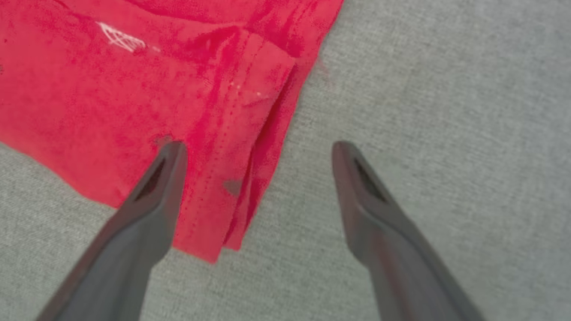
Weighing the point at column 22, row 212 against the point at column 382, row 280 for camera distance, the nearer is the point at column 382, row 280.
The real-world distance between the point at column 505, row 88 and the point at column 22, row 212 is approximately 21.1 cm.
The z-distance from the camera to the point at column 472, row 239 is 16.1 cm.
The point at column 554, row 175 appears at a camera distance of 16.1 cm.
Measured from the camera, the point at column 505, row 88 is 15.6 cm away.
